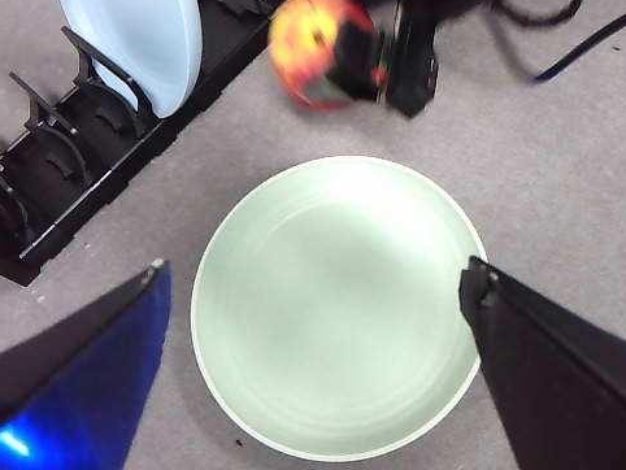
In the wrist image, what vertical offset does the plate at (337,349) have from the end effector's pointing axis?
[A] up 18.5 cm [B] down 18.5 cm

[B]

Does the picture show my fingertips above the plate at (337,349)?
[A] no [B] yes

[B]

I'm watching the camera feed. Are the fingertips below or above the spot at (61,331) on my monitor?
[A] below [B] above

[B]

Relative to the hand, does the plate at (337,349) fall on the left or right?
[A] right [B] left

[A]

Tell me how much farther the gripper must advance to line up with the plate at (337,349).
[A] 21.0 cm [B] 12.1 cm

[A]

